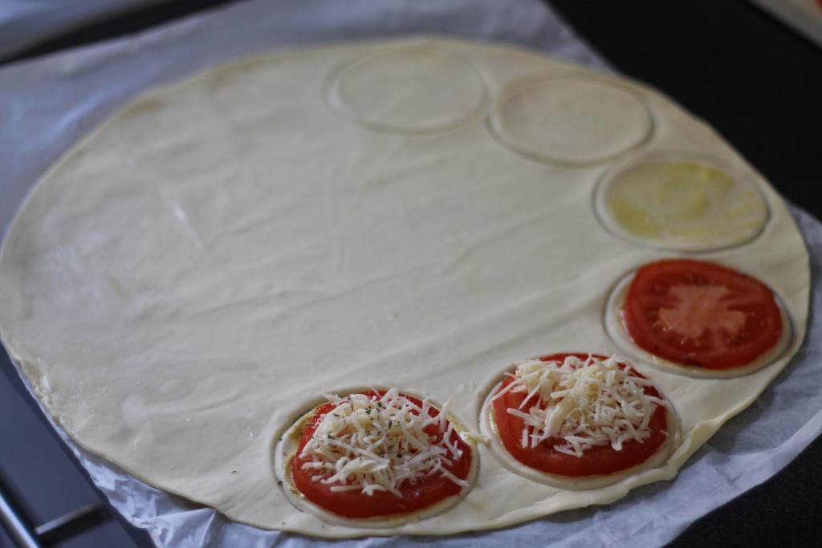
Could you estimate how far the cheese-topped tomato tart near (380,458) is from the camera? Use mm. Depth: 501 mm.
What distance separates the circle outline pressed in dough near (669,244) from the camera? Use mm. It's 632 mm away.
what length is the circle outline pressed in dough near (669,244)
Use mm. I'd guess 86 mm.
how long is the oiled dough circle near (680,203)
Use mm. It's about 83 mm long.
